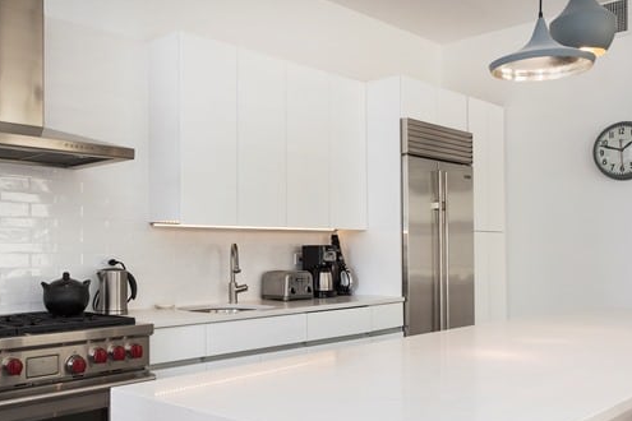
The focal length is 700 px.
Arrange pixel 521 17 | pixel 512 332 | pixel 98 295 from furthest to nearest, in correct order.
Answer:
1. pixel 521 17
2. pixel 98 295
3. pixel 512 332

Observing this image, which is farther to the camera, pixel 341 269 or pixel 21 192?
pixel 341 269

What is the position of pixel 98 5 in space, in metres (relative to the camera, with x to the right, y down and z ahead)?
(-1.14, -1.07, 3.68)

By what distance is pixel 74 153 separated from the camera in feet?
9.94

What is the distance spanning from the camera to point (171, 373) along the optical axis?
10.6 feet

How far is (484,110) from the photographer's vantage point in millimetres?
5610

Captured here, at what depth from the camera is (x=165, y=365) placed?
3215mm

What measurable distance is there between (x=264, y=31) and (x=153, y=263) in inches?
69.9

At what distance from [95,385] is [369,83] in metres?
2.93

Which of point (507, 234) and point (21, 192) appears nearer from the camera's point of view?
point (21, 192)

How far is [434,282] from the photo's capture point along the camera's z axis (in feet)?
16.0

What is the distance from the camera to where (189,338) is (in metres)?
3.31

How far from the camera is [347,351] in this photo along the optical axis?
2239 millimetres

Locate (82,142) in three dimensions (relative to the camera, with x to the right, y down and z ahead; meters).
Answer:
(-1.03, -0.30, 3.04)

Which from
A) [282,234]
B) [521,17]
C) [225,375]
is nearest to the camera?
[225,375]

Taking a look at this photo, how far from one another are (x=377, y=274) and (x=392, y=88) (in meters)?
1.27

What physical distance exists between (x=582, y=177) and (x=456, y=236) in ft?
3.70

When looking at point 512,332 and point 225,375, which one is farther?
point 512,332

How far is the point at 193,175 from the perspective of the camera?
369cm

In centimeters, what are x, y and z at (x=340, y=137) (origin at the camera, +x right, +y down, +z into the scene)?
(16, -48, 469)

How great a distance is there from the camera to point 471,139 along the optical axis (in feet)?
17.6

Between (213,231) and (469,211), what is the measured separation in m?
2.08

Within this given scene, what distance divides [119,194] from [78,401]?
1.25m
